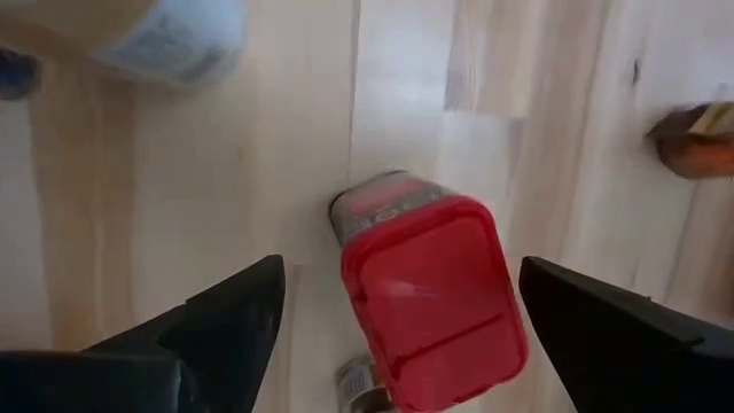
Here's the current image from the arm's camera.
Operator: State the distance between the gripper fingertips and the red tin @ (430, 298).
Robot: 0.011 m
